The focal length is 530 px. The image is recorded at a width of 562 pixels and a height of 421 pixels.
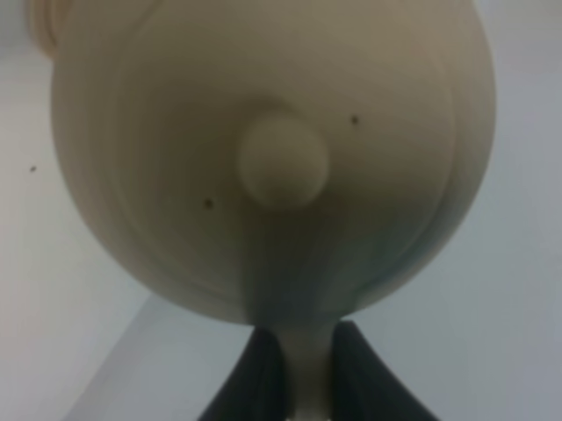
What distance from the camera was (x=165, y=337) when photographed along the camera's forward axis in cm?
55.7

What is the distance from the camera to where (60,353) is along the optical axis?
476mm

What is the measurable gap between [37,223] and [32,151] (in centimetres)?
6.4

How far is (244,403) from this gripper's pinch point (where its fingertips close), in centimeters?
3.6

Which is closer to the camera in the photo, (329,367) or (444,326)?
(329,367)

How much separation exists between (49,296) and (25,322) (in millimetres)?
27

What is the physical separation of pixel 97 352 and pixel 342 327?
51.2cm

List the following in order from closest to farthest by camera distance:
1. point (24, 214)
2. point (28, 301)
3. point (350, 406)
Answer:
point (350, 406) < point (24, 214) < point (28, 301)

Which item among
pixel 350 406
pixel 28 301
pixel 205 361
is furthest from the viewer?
pixel 205 361

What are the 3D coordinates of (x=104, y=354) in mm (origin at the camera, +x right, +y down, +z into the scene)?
(-191, 153, 576)

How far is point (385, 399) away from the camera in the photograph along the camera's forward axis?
0.277 feet

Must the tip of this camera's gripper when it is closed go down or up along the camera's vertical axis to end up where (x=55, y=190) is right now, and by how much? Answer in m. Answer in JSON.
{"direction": "up", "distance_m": 0.040}

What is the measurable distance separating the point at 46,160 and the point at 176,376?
36.7 centimetres

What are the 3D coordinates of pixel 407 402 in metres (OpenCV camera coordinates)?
(0.019, 0.030, 0.084)

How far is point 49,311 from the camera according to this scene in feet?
1.254

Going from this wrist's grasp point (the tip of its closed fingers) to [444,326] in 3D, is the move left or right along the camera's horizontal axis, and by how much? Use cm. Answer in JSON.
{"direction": "right", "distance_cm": 13.9}

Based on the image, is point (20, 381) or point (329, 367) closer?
point (329, 367)

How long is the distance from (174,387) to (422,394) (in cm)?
24.2

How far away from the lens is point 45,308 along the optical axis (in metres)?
0.372

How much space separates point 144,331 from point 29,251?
29.4 cm

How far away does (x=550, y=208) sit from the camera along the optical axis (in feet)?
1.274

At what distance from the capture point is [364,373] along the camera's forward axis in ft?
0.301

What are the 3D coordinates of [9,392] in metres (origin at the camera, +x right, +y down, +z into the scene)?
(-0.220, 0.146, 0.433)

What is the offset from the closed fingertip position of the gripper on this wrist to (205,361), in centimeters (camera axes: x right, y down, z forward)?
(-8.0, 12.2, 42.1)

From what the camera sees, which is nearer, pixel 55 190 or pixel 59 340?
pixel 55 190

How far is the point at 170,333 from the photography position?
0.556m

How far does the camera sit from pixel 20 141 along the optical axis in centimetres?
20.8
